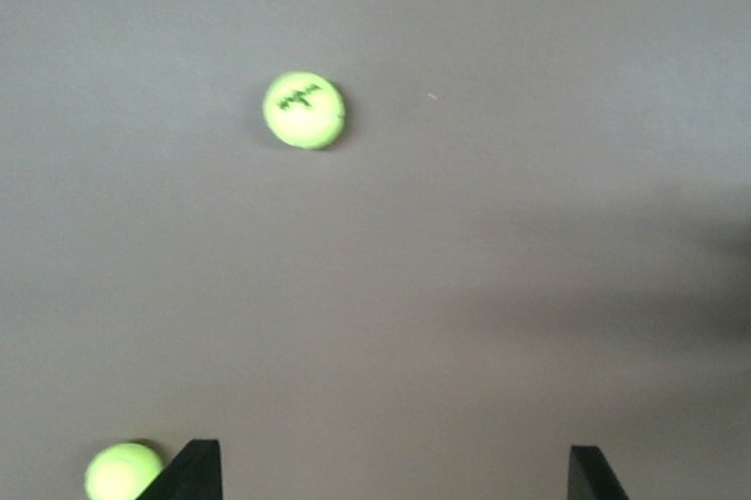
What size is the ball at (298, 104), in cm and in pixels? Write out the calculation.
Real size ~ 7.2 cm
Edges: (275, 81), (334, 140)
Apparent size = sqrt((334 - 275)**2 + (140 - 81)**2) = 83 px
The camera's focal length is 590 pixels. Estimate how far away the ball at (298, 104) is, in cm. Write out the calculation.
Depth = focal length * real size / apparent size = 590 * 7.2 / 83 = 51.2 cm
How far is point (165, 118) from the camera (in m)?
0.57
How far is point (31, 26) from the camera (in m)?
0.55
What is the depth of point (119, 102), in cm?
56.3
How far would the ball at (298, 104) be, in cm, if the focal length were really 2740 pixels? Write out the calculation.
Depth = focal length * real size / apparent size = 2740 * 7.2 / 83 = 237.7 cm
